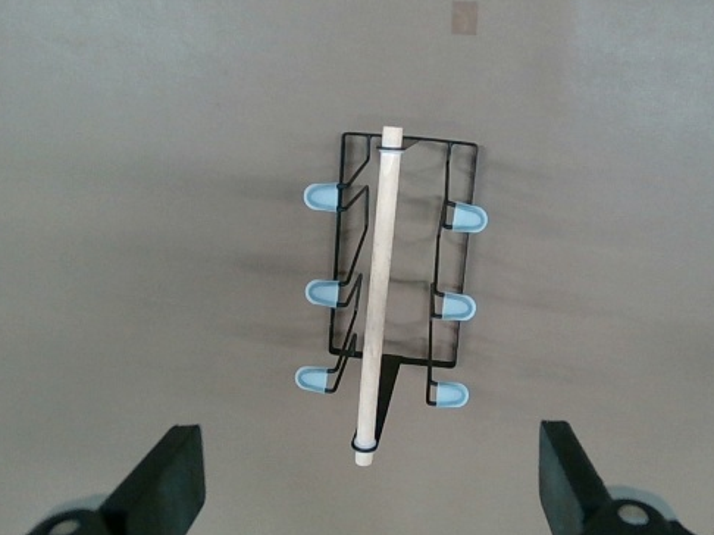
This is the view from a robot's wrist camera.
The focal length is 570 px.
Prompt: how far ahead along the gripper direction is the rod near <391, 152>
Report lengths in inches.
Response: 8.8

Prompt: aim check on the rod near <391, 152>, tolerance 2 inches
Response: No.

